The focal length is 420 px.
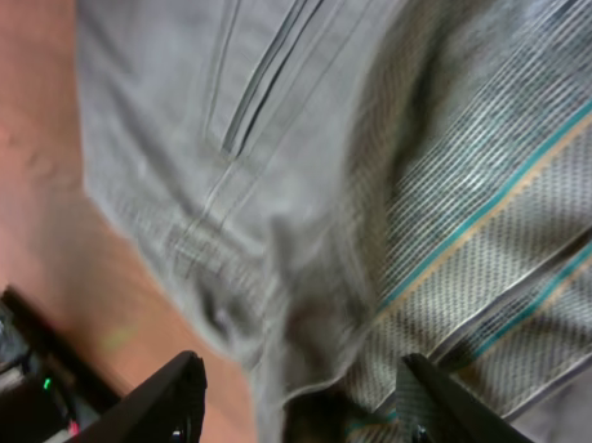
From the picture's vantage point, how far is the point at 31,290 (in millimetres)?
446

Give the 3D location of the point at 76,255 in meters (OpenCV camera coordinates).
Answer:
(-0.188, 0.029, 0.359)

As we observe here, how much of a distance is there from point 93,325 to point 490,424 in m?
0.392

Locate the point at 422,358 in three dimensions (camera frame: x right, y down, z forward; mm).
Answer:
(26, 28, 86)

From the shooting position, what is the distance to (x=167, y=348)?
12.52 inches

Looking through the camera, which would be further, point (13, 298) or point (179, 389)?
point (13, 298)

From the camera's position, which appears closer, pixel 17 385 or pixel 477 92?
pixel 477 92

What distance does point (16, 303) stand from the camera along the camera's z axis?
486mm

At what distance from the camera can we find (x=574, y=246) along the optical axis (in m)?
0.124

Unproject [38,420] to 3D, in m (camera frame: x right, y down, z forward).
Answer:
(-0.236, 0.183, 0.382)

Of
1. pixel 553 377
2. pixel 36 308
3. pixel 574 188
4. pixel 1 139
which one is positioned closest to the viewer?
pixel 574 188

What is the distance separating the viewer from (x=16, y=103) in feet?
1.107

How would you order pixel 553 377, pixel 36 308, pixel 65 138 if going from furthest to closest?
1. pixel 36 308
2. pixel 65 138
3. pixel 553 377

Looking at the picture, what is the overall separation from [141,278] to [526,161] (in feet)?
0.874

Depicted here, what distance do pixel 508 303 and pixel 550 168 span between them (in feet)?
0.154

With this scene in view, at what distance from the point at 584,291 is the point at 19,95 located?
1.277 ft

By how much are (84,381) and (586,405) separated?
1.323 feet

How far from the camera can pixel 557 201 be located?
12.2cm

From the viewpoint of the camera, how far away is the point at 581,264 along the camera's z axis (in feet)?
0.413

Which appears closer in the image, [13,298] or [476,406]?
[476,406]

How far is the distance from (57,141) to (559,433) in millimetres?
355

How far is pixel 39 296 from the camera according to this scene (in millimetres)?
440

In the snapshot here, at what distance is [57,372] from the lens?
39.7 centimetres
